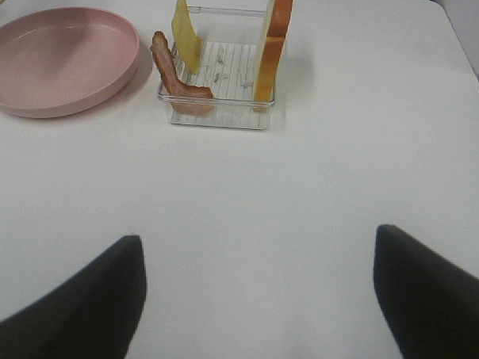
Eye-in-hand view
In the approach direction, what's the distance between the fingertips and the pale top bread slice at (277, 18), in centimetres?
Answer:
33.0 cm.
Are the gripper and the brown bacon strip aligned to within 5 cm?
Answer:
No.
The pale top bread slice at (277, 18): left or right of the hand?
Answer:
Right.
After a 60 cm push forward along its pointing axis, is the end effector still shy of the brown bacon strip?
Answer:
No.
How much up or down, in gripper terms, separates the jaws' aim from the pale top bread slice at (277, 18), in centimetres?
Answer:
5.7 cm up.
